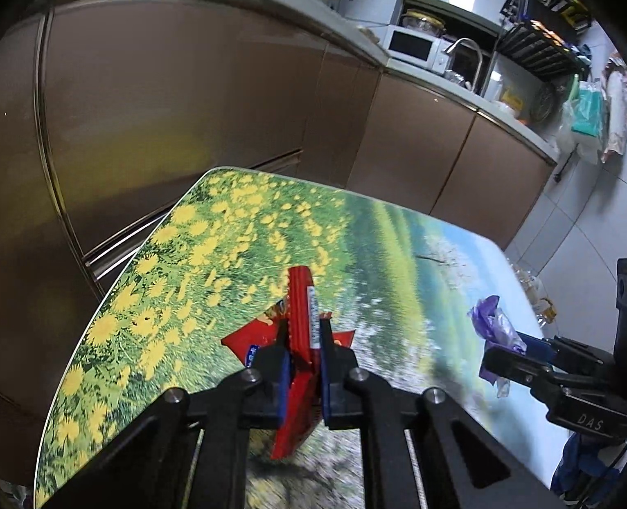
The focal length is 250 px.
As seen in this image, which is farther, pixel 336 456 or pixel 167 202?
pixel 167 202

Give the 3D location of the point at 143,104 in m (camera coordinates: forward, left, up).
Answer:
(0.201, 0.192, 0.175)

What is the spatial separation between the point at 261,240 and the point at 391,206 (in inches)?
9.62

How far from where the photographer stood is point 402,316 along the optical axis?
240mm

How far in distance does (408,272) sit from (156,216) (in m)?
0.352

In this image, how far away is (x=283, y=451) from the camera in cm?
8.5

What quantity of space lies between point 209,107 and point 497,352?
42.5cm

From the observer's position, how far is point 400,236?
0.348 metres

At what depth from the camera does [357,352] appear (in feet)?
0.653

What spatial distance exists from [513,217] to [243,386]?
130.2 centimetres

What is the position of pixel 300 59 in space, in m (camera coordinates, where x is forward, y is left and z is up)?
(0.402, 0.023, 0.400)

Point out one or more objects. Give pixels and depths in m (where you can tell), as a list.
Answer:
- microwave (411, 46)
- purple wrapper (492, 319): 0.148 m
- flower-print table (226, 238): 0.264 m
- red snack wrapper (301, 299): 0.113 m
- faucet (480, 63)

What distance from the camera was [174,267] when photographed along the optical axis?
8.59 inches

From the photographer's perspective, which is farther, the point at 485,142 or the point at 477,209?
the point at 477,209

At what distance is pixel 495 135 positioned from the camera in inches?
30.59

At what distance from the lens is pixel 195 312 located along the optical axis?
190mm

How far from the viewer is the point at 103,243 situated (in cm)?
24.0
